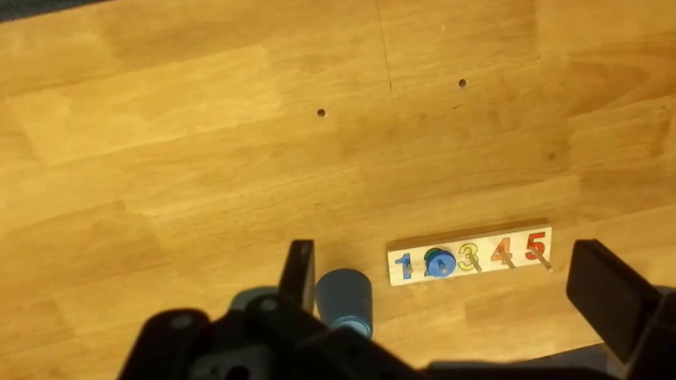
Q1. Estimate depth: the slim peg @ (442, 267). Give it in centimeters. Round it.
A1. 61 cm.

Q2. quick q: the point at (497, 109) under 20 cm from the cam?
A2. No.

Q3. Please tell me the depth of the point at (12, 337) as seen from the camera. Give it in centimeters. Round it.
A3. 63 cm.

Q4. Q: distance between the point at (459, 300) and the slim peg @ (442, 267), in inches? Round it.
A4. 3 in.

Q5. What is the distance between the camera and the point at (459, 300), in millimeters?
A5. 650 mm.

